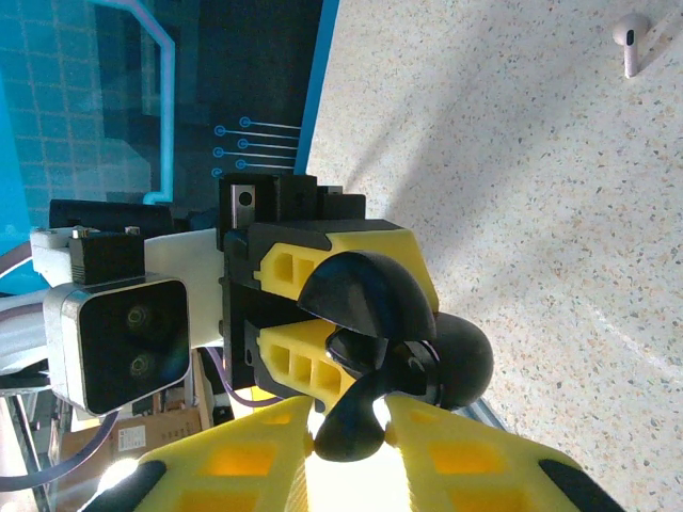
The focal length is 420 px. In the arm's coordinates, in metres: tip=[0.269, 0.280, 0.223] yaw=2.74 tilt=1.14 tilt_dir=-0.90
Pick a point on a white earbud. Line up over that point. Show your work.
White earbud: pixel (632, 27)
Spot straight below the gripper: (349, 415)
Offset right in the image ≈ -0.047 m (measured in the arm's xy plane; from this camera angle, the point appears right of the landing spot)
Offset up in the image ≈ 0.158 m
Image right, in the arm's axes = (cos(yaw), sin(yaw)) = (cos(2.74), sin(2.74)) = (-0.920, 0.391)
Image up, in the arm's axes = (-sin(yaw), cos(yaw)) = (-0.391, -0.920)
Move = offset right · image right + offset up · image up = -0.047 · (-0.920, 0.391) + 0.158 · (-0.391, -0.920) = (-0.019, -0.164) m
Goal = tip + move = (0.269, 0.280) + (-0.019, -0.164) = (0.250, 0.116) m
Length of the move = √((-0.019)² + (-0.164)²) = 0.165 m
Lined up already (within 0.02 m)? 0.165 ≥ 0.02, so no
